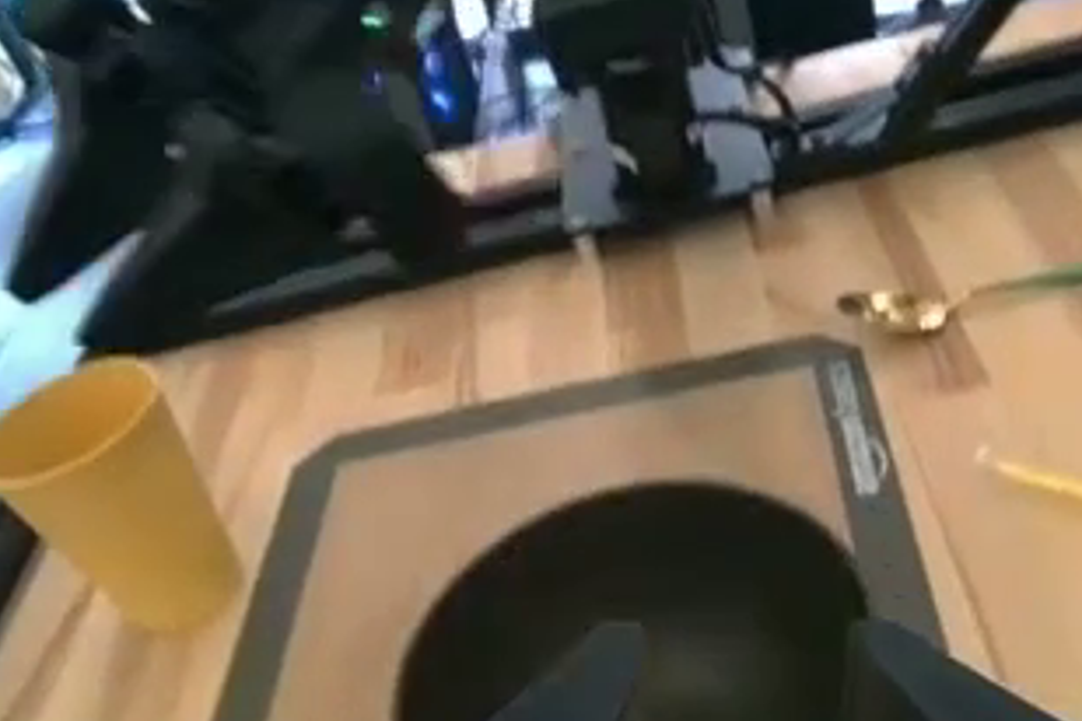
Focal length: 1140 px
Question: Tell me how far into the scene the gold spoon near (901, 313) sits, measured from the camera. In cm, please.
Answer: It's 56.5 centimeters away.

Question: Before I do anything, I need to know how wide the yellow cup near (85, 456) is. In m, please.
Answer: 0.069 meters

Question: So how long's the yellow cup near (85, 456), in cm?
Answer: Around 12.3 centimeters long.

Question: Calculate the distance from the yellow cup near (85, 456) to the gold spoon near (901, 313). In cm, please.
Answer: My estimate is 37.7 centimeters.

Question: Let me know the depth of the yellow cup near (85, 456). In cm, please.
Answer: I'd say 45.2 centimeters.

